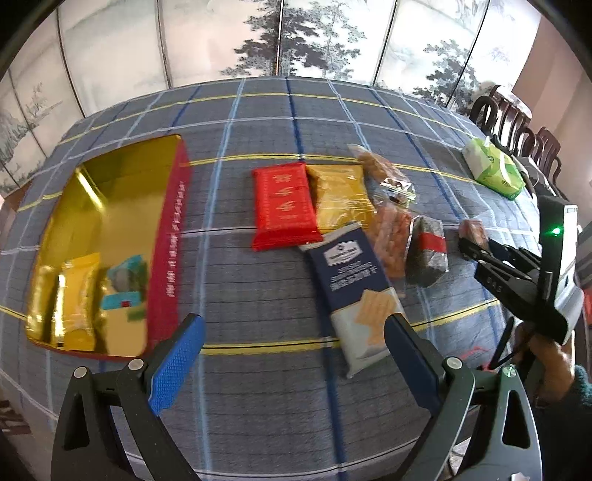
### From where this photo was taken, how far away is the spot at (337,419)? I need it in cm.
13.8 centimetres

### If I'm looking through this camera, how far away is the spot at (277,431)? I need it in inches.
5.1 inches

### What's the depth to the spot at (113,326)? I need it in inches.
6.1 inches

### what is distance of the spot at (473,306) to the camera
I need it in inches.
7.7 inches

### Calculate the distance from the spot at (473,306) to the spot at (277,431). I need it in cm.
23.6 centimetres

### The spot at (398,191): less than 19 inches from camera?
yes

